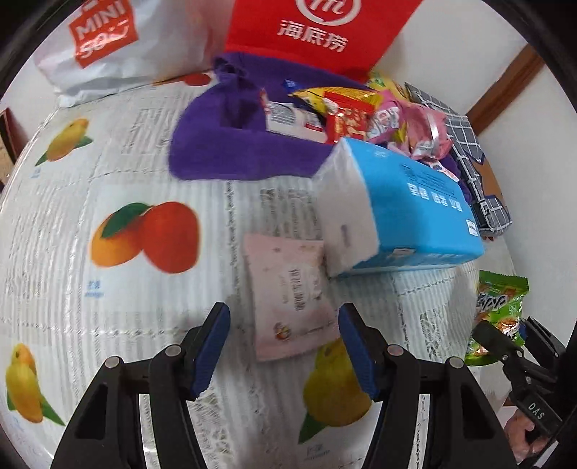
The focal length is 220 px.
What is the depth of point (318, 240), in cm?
16.2
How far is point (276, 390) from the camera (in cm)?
11.2
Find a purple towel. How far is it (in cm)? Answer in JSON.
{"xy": [221, 139], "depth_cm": 13.2}
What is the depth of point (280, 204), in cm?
16.4
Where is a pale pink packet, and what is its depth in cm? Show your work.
Pixel: (295, 316)
Edge pixels: (253, 297), (323, 289)
Size in pixels = √((323 − 253)² + (297 − 289)²) = 70 px
Real size ≈ 4.0 cm
Distance from the camera = focal length × real size / size in pixels = 220 × 4.0 / 70 = 12.6 cm
